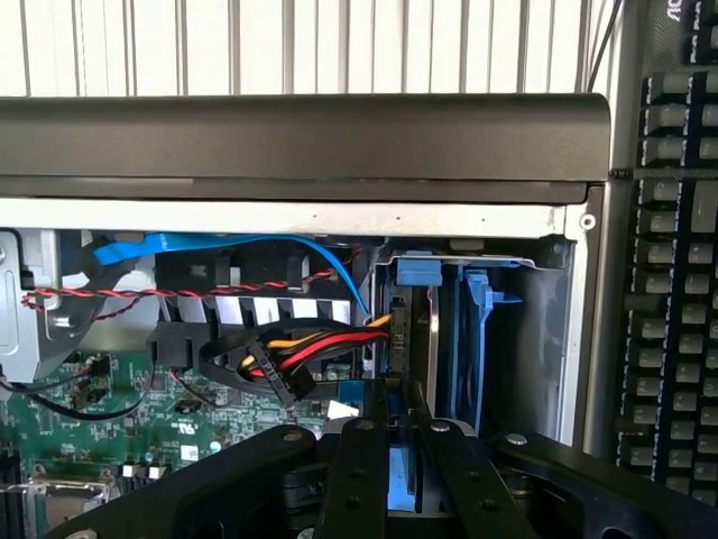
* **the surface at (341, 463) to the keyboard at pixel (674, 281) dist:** 11.1 in
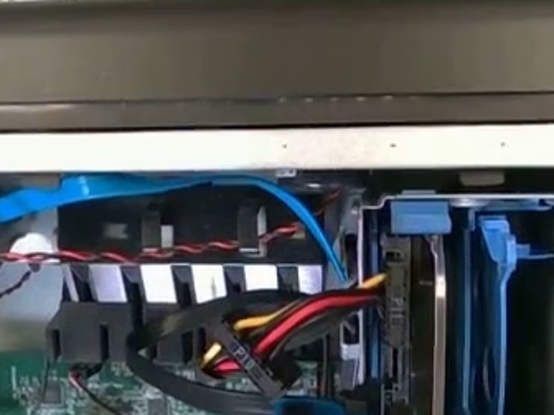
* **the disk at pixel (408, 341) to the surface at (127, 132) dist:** 4.0 in
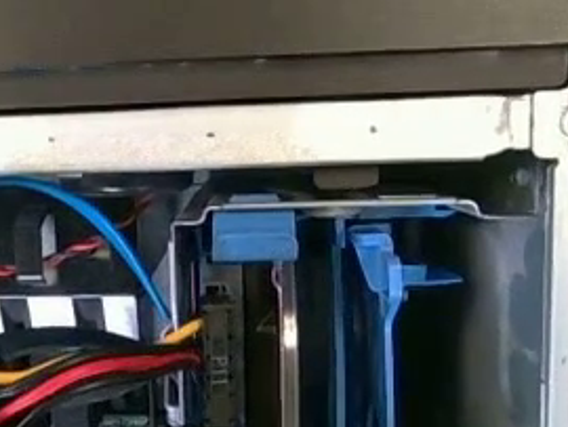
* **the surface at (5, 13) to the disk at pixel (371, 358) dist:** 4.5 in
